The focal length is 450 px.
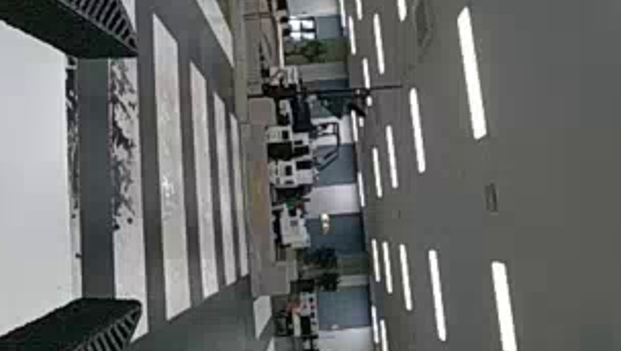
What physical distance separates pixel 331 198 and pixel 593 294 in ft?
34.873

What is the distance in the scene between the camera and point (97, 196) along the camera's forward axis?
2.215 metres

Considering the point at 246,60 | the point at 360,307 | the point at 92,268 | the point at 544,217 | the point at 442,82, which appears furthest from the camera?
the point at 360,307

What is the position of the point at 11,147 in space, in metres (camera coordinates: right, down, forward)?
(-0.361, -0.033, 0.523)

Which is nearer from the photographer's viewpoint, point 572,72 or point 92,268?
point 92,268

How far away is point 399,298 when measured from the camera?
30.758ft

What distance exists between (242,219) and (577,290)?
430.5 cm

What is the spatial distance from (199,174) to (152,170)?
1192mm

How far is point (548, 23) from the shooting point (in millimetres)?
2923

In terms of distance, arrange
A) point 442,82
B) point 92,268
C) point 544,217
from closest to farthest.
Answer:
point 92,268, point 544,217, point 442,82

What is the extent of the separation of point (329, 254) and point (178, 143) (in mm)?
10078

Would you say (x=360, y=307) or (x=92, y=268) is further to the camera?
(x=360, y=307)

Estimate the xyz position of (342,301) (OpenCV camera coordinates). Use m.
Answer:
(0.925, 3.716, 13.125)

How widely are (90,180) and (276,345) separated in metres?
7.991

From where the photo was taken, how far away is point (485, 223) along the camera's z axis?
4.365 meters

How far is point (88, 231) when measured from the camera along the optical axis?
2.096 m

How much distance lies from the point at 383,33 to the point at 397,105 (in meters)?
1.549

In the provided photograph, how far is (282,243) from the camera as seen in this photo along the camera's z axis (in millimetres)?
9386

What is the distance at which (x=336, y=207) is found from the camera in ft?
43.496

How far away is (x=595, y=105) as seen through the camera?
2503mm

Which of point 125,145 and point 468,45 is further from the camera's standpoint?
point 468,45

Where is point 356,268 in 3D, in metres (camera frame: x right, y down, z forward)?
(1.339, 2.733, 13.072)

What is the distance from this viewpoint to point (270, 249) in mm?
7637
